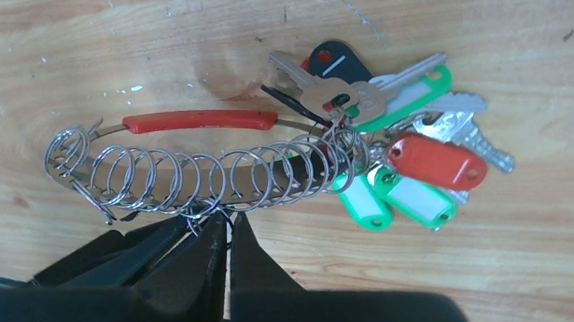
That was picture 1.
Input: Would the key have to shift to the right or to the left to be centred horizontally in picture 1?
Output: Left
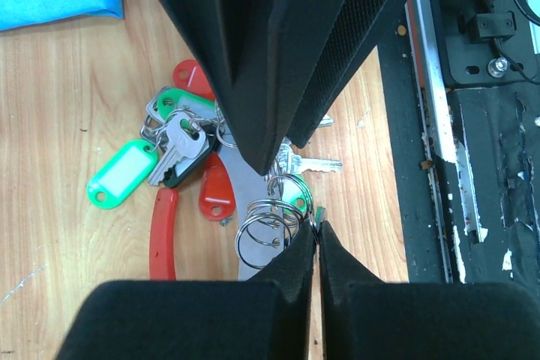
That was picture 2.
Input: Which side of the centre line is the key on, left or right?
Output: Left
